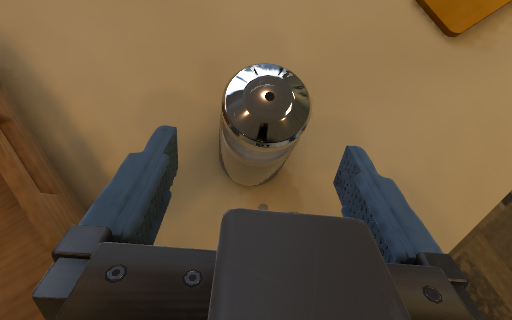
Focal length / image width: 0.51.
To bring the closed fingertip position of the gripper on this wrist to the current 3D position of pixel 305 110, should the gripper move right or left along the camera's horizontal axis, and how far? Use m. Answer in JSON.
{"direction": "right", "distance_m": 0.026}

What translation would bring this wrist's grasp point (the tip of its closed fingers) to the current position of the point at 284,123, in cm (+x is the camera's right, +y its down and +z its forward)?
(1.3, -1.8, -0.6)

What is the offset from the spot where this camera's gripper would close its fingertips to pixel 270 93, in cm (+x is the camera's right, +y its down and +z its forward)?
(0.6, -3.5, -0.6)

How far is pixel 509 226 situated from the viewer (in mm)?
1335

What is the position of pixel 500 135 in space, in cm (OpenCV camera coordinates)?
(28.5, -2.9, 31.5)

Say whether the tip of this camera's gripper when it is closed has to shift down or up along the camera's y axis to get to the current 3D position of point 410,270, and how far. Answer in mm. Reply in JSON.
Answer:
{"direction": "down", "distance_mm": 33}

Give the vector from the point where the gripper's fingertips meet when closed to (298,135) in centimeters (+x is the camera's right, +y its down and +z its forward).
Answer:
(2.2, -1.2, -0.1)

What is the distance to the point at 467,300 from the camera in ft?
0.265

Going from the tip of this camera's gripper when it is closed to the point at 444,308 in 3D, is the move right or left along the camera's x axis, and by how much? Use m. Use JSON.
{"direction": "right", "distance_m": 0.044}

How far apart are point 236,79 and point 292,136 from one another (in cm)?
4.7

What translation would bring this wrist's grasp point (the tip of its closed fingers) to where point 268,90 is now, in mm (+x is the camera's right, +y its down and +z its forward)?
(5, -37, -6)

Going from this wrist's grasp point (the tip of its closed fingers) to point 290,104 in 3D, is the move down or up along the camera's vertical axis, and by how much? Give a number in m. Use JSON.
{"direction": "up", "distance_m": 0.029}

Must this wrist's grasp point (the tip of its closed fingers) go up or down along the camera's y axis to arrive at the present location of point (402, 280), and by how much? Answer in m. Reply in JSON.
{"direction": "down", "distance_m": 0.034}

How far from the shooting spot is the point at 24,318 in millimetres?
225

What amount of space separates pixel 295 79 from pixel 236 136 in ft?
0.162

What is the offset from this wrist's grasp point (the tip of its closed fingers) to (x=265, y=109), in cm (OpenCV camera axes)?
(0.3, -2.6, -0.8)

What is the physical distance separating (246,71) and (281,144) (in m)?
0.048

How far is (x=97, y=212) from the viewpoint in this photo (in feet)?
0.295

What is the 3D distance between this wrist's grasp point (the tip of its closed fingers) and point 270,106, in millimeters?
29

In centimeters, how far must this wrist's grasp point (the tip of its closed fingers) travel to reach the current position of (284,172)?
12.7
